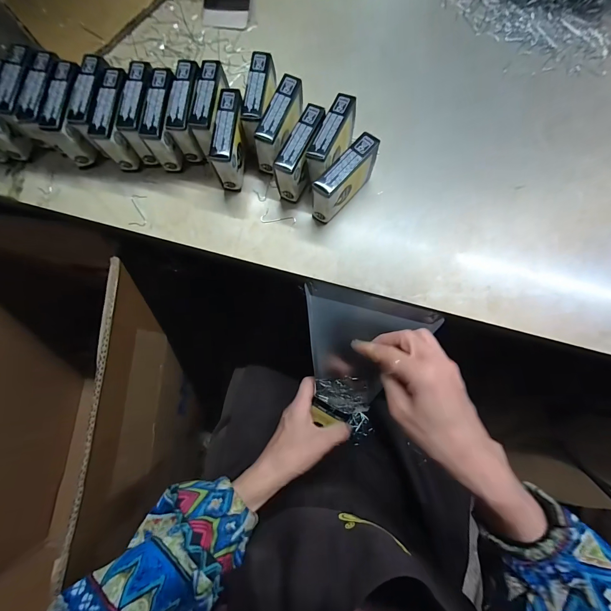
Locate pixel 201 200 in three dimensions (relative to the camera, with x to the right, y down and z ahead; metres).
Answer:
(-0.111, -0.112, 0.331)

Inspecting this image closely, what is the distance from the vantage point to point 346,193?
0.305 meters

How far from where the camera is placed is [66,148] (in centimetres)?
30.9

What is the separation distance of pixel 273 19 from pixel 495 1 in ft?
0.888

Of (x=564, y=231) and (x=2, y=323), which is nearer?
(x=564, y=231)

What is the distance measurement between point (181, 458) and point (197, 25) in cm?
69.3

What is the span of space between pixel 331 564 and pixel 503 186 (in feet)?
1.284

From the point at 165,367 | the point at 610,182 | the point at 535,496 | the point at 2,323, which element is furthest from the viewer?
the point at 2,323

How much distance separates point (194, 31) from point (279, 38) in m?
0.101

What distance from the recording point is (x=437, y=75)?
14.54 inches

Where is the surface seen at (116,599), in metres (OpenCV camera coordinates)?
(-0.153, 0.238, 0.251)

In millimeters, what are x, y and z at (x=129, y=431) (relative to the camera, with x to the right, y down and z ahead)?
(-230, 165, 404)

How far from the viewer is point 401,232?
1.080 feet

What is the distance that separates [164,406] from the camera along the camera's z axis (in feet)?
1.652

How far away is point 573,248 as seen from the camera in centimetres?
33.2

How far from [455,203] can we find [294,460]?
329 mm

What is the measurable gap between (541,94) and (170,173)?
429mm

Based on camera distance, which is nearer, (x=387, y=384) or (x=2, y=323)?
(x=387, y=384)

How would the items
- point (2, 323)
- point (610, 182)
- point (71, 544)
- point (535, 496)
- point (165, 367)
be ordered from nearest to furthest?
point (535, 496) → point (71, 544) → point (610, 182) → point (165, 367) → point (2, 323)

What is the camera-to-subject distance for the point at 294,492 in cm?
39.5

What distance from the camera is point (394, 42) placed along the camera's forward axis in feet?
1.240

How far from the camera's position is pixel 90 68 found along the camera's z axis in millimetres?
294

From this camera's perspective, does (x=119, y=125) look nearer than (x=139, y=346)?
Yes
